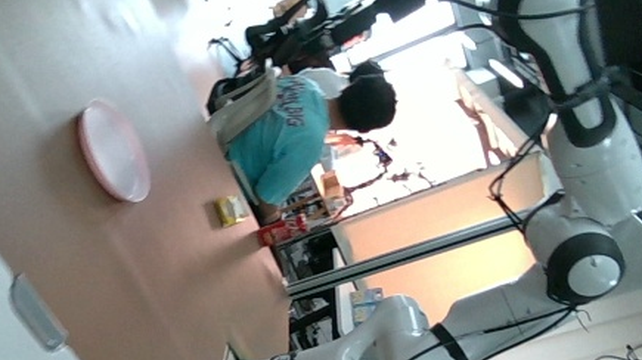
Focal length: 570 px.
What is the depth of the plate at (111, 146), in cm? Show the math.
Real size ≈ 18.0 cm
Edges: (91, 102), (135, 201)
Size in pixels = √((135 - 91)² + (201 - 102)²) = 108 px
Depth = focal length × real size / size in pixels = 570 × 18.0 / 108 = 95.0 cm
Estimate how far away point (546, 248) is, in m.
0.873
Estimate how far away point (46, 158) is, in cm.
80.5
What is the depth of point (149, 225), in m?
1.044
